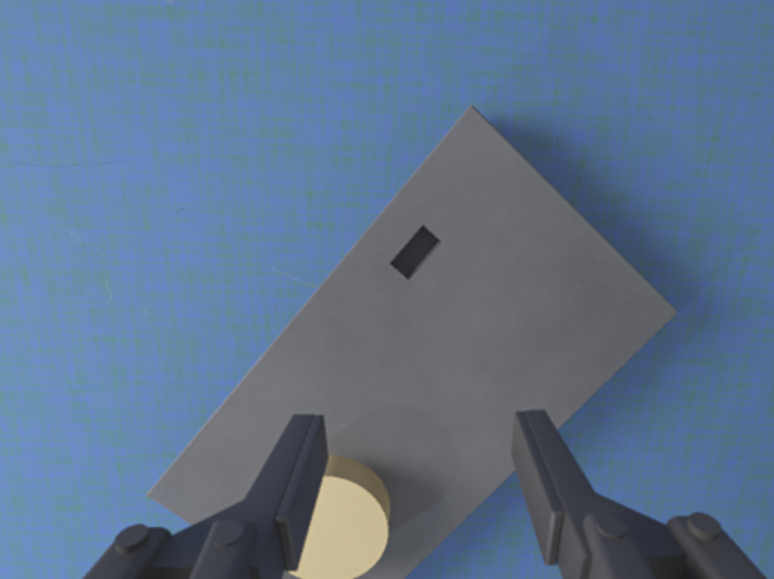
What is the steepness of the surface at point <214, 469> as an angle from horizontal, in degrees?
0
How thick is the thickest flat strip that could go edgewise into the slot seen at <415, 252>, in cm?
0.9
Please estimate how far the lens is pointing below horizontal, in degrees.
81
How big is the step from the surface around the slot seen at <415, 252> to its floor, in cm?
1.3
